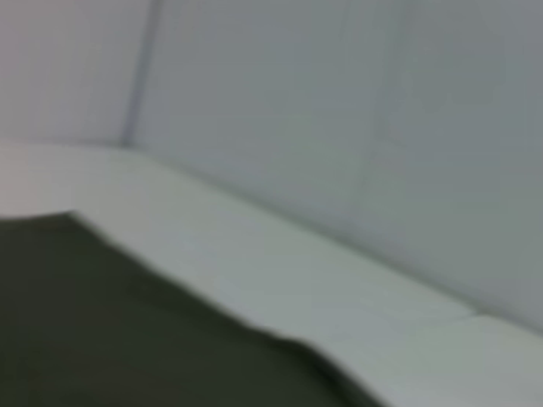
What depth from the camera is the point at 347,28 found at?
107.2 centimetres

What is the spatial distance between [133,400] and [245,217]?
1.826ft

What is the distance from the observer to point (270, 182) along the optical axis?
3.772ft

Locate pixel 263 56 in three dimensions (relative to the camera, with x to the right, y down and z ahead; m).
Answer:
(-0.010, -0.188, 1.152)

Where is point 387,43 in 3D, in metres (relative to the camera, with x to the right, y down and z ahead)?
(0.134, -0.185, 1.039)

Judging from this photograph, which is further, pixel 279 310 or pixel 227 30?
pixel 227 30

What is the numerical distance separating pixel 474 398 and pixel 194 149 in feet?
2.094

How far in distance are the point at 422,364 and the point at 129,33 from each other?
0.694 meters

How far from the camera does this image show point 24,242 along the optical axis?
75.3 centimetres

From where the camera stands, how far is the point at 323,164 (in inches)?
43.26

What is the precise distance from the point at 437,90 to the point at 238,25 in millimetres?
306

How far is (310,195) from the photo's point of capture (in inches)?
43.81

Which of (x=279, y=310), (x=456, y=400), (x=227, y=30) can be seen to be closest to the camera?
(x=456, y=400)

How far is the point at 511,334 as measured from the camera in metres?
0.897

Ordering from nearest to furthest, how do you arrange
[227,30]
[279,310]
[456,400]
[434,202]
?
[456,400]
[279,310]
[434,202]
[227,30]

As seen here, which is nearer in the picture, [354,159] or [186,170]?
[354,159]

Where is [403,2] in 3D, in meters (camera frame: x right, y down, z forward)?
(0.150, -0.230, 1.023)

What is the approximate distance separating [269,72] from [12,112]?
321mm

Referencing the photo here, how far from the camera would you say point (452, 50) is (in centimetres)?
98.7

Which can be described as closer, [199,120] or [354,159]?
[354,159]

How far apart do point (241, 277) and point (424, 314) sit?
0.620 feet

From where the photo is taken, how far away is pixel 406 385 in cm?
67.9

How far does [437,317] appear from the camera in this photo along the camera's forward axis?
886mm
